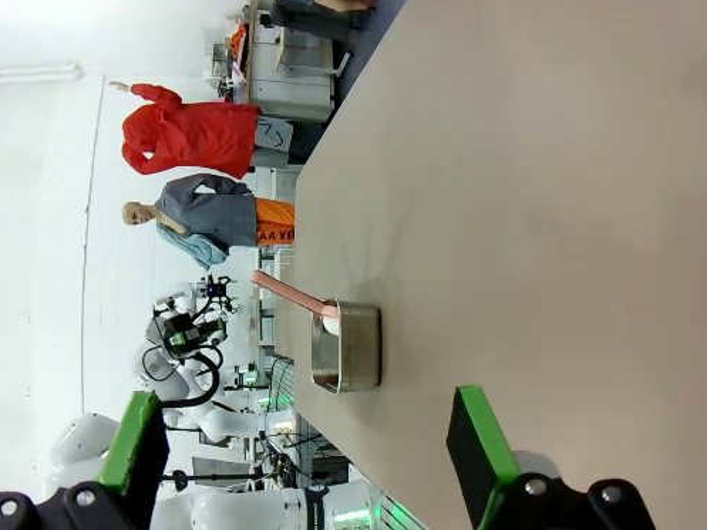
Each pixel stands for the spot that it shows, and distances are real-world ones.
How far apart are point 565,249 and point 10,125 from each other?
5.26m

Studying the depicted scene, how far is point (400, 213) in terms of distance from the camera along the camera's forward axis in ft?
1.97

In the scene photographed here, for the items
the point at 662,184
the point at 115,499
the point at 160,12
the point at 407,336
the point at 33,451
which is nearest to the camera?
the point at 115,499

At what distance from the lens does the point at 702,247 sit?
0.21 metres

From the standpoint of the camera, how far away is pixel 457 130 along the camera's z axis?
0.46m

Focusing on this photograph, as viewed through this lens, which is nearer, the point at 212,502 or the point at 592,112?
the point at 592,112

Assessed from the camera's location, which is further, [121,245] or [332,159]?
[121,245]

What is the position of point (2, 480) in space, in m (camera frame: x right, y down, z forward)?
(-3.367, 2.117, 3.847)

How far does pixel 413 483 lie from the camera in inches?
20.57

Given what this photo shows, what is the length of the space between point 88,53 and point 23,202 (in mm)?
1532

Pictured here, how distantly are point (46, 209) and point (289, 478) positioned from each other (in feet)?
11.97

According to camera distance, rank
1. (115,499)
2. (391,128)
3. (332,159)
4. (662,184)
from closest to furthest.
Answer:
(115,499) → (662,184) → (391,128) → (332,159)

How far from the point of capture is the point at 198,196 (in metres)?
3.27

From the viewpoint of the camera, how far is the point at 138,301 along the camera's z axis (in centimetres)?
449.2

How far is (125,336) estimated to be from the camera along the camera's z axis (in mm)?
4437

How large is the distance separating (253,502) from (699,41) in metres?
1.08

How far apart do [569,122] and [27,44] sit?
195.04 inches

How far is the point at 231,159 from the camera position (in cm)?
333.4

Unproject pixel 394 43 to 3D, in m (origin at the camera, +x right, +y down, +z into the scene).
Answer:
(0.056, -0.282, 0.615)

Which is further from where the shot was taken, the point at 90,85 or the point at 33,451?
the point at 90,85

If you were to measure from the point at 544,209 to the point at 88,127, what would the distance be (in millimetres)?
5009

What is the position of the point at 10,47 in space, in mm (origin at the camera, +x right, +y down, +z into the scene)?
(-3082, -2007, 3650)

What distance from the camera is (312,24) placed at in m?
3.39
